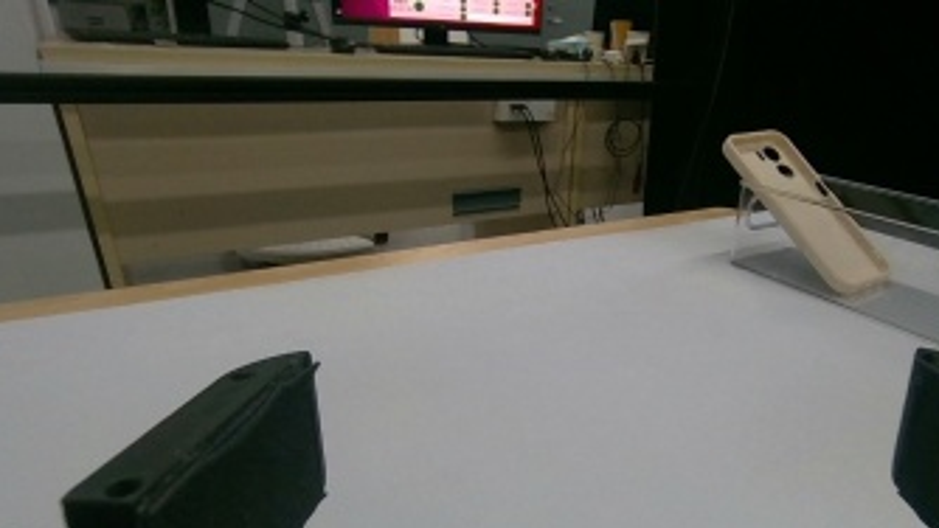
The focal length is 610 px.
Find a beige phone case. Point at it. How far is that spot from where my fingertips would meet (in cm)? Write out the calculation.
Where the fingertips would meet: at (592, 377), depth ≈ 11.4 cm
Beige phone case: at (805, 212), depth ≈ 49.1 cm
Forward = object depth - fingertip depth = 49.1 - 11.4 = 37.7 cm
Right of the fingertips ≈ 20.4 cm
Down from the fingertips ≈ -10.9 cm
Total distance = √(forward² + right² + down²) = √(37.7² + 20.4² + (-10.9)²) = 44.2 cm
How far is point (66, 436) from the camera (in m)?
0.27
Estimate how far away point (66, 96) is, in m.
0.89
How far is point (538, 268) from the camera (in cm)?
51.0
